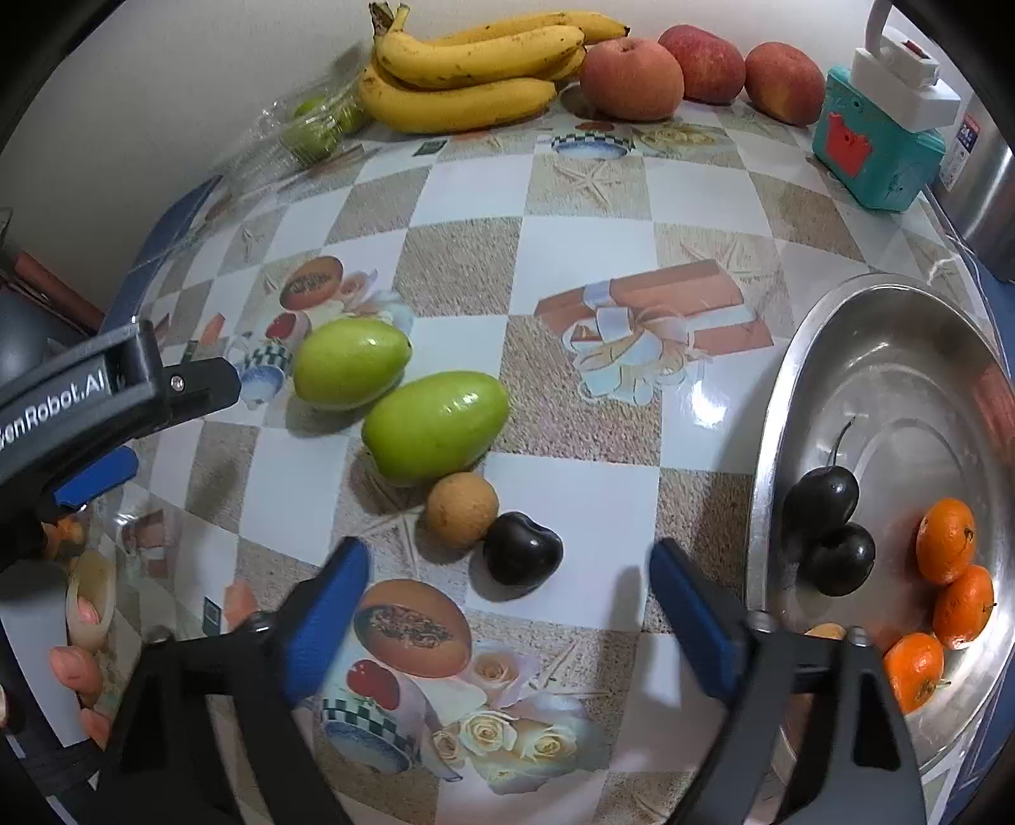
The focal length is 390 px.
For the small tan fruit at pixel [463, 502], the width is 2.3 centimeters.
